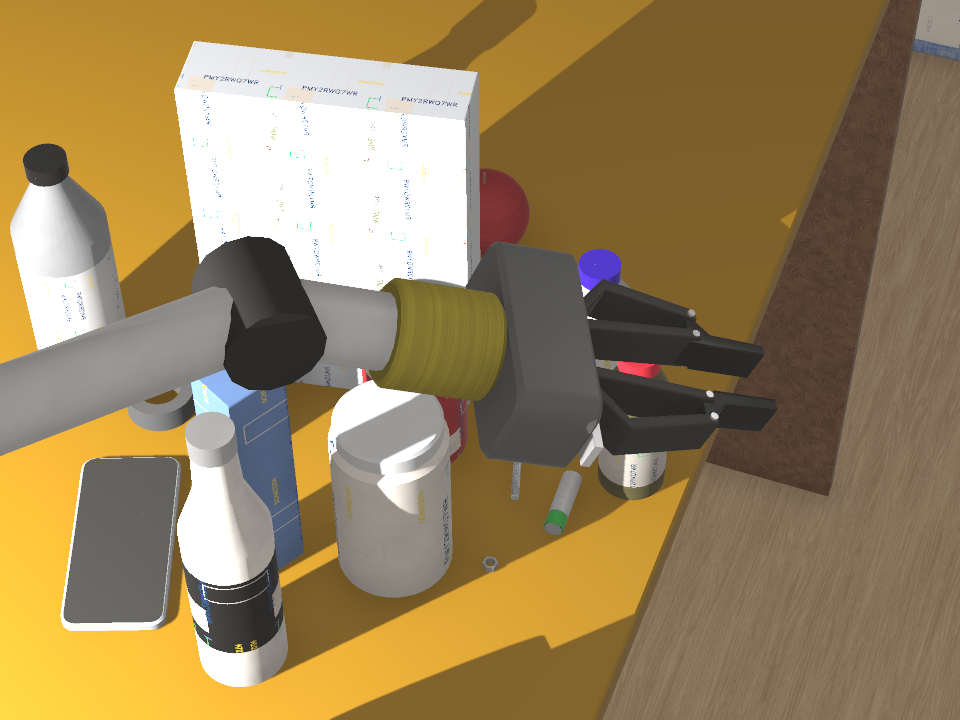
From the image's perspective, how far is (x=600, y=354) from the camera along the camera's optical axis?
1.21m

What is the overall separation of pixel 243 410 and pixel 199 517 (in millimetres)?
80

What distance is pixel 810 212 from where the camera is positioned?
7.818ft

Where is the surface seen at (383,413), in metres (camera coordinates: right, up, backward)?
(-0.063, -0.035, -1.397)

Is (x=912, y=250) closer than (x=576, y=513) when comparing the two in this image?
No

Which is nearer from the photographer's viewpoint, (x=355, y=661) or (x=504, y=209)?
(x=355, y=661)

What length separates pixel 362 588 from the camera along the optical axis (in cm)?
147.8

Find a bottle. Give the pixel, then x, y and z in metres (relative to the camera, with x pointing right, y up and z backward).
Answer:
(230, 561), at (-0.155, -0.125, -1.331)

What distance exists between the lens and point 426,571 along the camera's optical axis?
1.46 m

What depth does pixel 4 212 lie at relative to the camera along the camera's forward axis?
1742 mm

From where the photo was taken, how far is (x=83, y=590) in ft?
4.85

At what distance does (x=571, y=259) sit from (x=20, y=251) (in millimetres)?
494

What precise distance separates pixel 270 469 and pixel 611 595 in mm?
255

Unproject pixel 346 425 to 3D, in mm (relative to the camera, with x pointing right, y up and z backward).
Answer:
(-87, -43, -1391)

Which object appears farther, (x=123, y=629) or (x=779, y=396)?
(x=779, y=396)

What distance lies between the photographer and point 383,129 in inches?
55.43

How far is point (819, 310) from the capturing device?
248.7cm

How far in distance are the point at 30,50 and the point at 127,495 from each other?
1.723 ft
